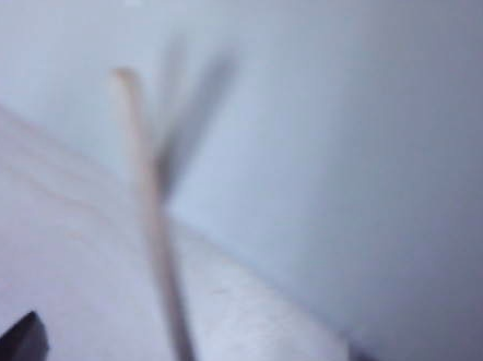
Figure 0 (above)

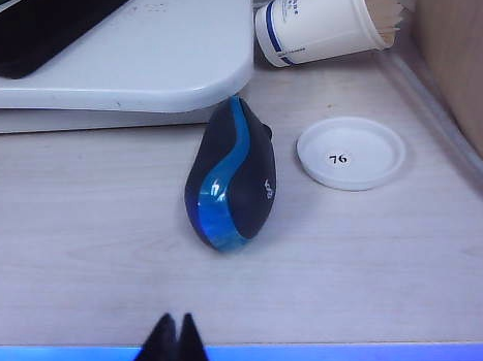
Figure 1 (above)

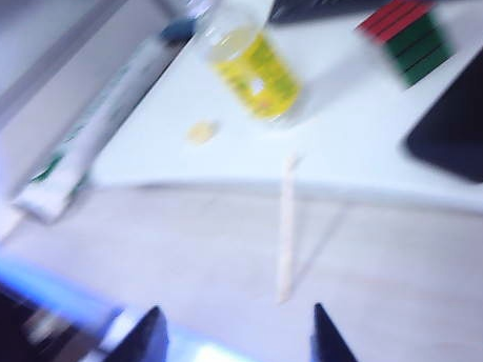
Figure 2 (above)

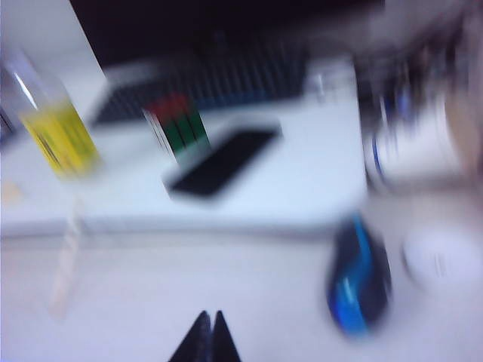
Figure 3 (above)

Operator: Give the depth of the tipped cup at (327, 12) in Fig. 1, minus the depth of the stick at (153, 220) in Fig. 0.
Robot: 17.1 cm.
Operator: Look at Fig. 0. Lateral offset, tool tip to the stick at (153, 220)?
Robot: Left 2.3 cm.
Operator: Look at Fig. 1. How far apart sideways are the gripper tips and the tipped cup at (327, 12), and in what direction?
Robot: Right 7.7 cm.
